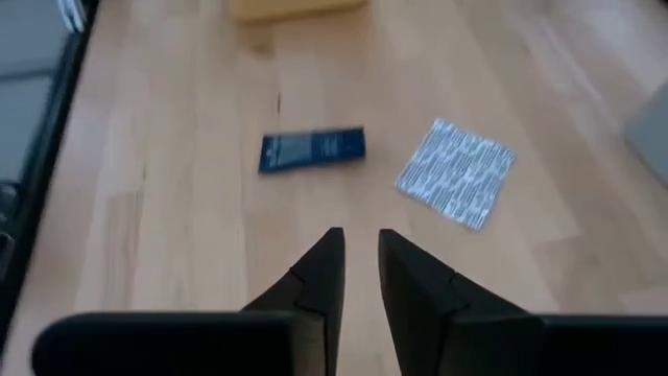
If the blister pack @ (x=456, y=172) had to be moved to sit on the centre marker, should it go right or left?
left
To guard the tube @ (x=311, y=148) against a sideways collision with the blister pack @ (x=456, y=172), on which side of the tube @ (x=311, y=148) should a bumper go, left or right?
right
